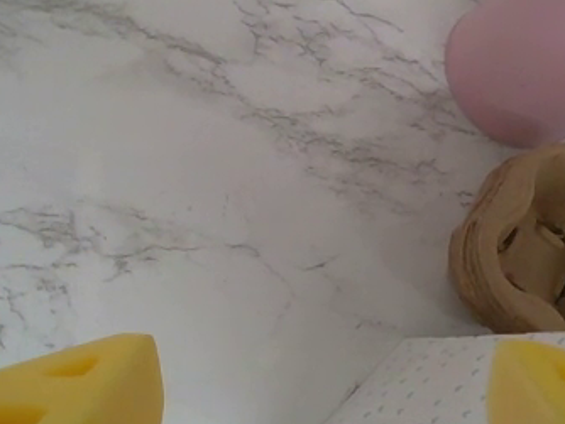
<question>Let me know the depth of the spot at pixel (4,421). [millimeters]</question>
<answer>75 millimeters</answer>
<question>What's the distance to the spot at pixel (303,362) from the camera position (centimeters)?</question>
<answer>35.5 centimeters</answer>
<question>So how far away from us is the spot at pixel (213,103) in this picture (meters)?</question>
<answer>0.373 meters</answer>
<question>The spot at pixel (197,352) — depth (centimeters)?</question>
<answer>34.2 centimeters</answer>
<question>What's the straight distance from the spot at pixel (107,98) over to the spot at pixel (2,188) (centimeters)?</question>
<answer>7.0 centimeters</answer>
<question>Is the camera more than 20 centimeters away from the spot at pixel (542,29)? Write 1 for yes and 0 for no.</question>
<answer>1</answer>
